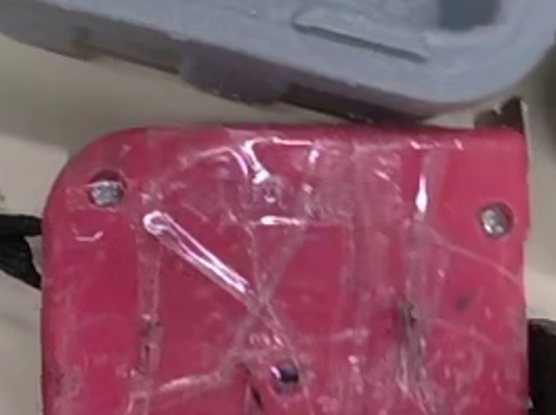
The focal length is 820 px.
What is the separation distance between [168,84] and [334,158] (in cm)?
2.5

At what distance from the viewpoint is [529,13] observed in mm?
93

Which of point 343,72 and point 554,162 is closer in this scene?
point 343,72

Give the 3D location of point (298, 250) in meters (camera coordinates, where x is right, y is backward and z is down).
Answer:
(0.002, -0.092, 0.005)

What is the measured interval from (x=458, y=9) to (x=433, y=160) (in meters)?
0.021

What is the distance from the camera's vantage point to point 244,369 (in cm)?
8.8

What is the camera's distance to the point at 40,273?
9.8cm

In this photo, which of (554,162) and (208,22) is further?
(554,162)

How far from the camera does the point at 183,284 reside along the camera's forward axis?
88mm

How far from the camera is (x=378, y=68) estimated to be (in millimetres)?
92

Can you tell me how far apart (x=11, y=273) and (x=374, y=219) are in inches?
1.76

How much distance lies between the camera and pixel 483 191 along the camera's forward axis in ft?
0.322

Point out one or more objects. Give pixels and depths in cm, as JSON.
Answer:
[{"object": "red tape measure", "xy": [286, 378], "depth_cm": 8.9}]

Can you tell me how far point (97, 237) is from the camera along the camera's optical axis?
8.8 centimetres

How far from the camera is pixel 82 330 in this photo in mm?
86

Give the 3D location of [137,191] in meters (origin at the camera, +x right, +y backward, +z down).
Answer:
(-0.016, -0.090, -0.002)

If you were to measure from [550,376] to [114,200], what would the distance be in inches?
2.11
